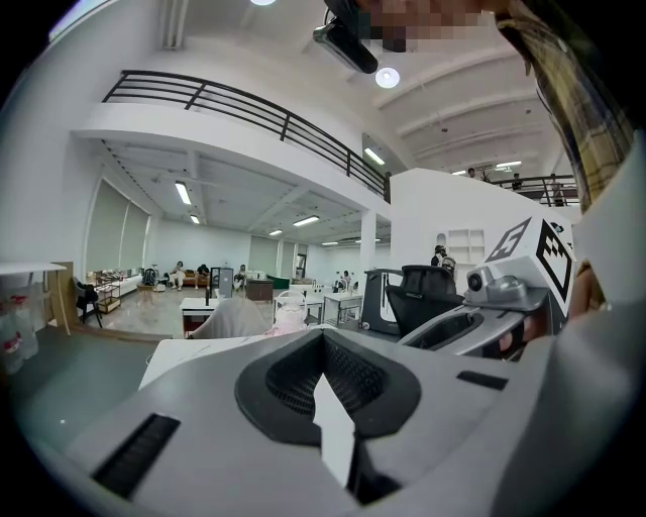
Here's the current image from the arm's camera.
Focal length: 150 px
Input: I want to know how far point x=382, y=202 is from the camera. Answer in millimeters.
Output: 3549 millimeters
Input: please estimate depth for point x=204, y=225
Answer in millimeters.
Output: 5466 millimeters
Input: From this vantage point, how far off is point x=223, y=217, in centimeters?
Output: 497.0 centimeters
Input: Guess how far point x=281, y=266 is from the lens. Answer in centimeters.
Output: 644.5 centimeters
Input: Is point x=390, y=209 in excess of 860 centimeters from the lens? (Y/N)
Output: N
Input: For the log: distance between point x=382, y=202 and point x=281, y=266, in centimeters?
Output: 469.0 centimeters
